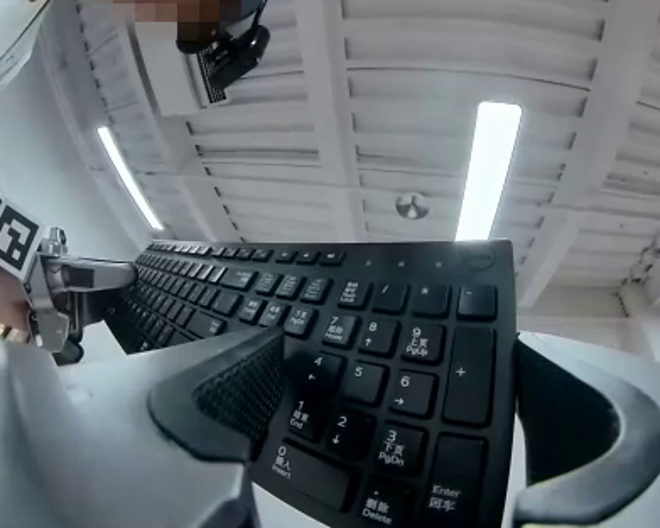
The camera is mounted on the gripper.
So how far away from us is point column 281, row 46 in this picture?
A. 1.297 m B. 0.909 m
A
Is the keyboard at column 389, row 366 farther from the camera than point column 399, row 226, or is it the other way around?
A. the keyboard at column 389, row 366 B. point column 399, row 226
B
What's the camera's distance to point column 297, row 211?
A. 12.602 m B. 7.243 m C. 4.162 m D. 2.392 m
D
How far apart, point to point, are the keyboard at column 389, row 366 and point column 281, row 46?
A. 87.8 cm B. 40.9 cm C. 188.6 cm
C
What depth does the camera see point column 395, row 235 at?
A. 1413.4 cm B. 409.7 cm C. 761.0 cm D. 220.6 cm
D
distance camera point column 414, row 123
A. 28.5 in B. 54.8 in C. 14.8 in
B
